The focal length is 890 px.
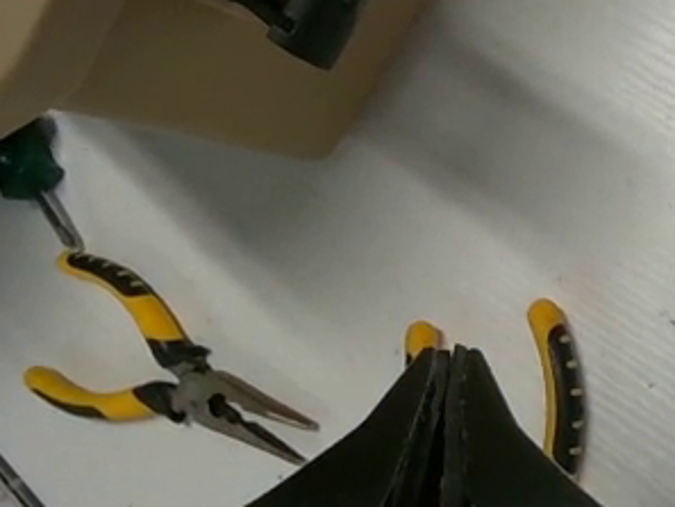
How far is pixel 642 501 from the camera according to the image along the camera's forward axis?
0.29 meters

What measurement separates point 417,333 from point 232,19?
0.13m

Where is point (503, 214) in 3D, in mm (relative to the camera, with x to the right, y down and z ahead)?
(63, -14, 331)

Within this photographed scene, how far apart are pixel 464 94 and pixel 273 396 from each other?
0.492ft

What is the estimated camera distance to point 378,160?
36.6cm

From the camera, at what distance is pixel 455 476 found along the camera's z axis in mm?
90

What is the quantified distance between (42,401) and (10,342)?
0.04 m

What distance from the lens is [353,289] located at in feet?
1.21

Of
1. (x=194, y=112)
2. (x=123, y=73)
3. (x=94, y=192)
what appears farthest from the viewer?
(x=94, y=192)

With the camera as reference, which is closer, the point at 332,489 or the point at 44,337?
the point at 332,489

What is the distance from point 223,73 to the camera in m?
0.29

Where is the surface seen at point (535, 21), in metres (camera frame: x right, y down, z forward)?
(0.075, -0.088, 0.331)

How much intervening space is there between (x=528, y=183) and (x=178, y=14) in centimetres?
13.8

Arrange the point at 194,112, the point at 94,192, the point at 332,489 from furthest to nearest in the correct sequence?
the point at 94,192, the point at 194,112, the point at 332,489

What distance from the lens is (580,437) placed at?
0.30 meters

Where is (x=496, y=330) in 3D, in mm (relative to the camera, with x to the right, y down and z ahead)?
(60, 29, 329)

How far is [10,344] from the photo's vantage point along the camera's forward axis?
1.603 ft

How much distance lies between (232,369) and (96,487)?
0.330 ft

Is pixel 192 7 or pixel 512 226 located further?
pixel 512 226

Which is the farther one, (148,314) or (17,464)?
(17,464)

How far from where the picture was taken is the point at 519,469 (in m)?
0.09

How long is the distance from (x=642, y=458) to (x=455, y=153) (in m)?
0.13

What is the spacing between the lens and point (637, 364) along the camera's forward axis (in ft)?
0.97
